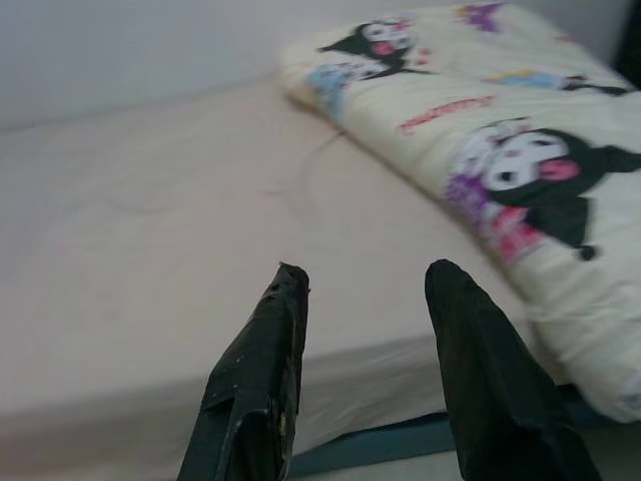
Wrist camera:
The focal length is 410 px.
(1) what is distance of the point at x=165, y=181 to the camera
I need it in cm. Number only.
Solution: 84.4
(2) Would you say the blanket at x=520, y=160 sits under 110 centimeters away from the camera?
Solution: Yes
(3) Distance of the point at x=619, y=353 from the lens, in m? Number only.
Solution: 0.384
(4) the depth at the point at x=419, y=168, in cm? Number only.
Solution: 62.8
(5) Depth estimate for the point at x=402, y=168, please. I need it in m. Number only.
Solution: 0.675
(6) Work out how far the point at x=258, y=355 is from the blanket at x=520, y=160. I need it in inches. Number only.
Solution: 19.5
